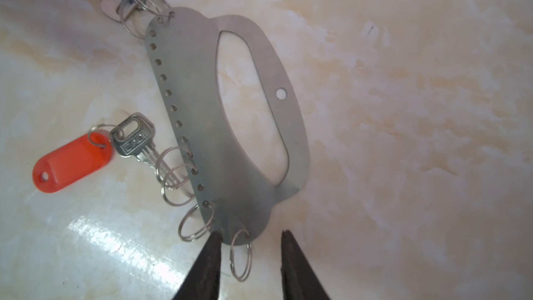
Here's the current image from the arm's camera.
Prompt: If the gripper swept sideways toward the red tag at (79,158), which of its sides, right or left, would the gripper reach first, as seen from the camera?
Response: right

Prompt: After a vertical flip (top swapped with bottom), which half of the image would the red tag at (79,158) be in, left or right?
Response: left

